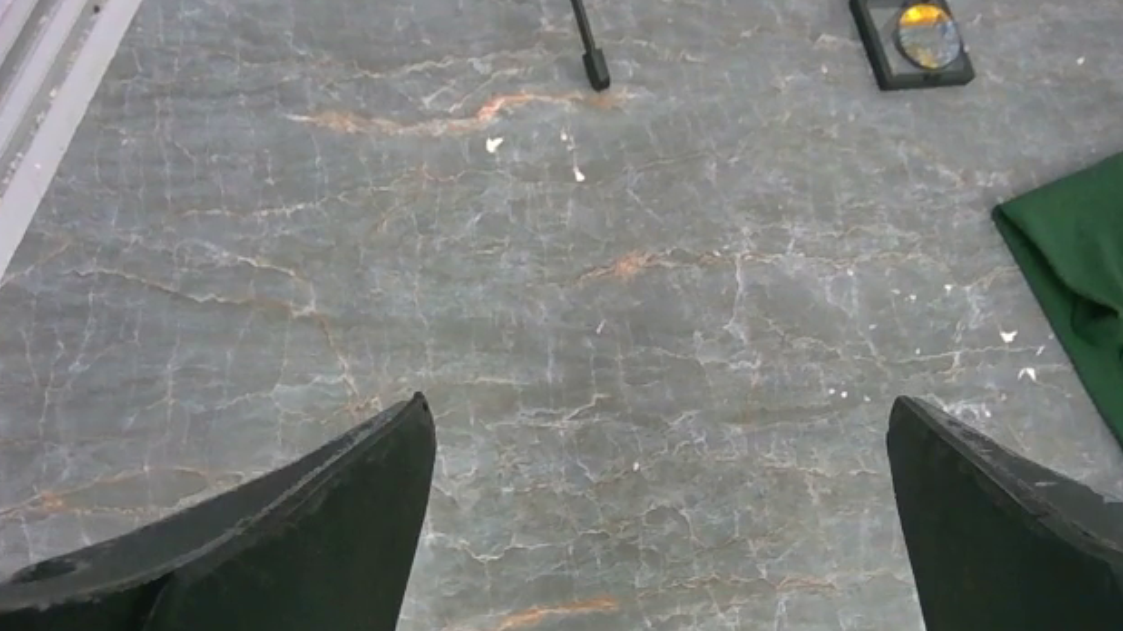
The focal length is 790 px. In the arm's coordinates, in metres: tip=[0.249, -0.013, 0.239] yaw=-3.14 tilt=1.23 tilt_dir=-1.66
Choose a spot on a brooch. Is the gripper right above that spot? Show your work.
Brooch: at (927, 33)
Going straight down, the gripper lands at: (537, 525)
Error right in the image ≈ 0.229 m
Error up in the image ≈ 0.310 m
Image right, in the arm's axes = (cos(yaw), sin(yaw)) = (cos(-3.14), sin(-3.14)) = (-1.000, -0.002)
Image up, in the arm's axes = (-sin(yaw), cos(yaw)) = (0.002, -1.000)
Move = error right × image right + error up × image up = 0.229 × (-1.000, -0.002) + 0.310 × (0.002, -1.000) = (-0.228, -0.310) m
Goal = tip + move = (0.249, -0.013) + (-0.228, -0.310) = (0.021, -0.323) m
Distance to move = √((-0.228)² + (-0.310)²) = 0.385 m
Lined up (within 0.02 m)? 0.385 ≥ 0.02, so no
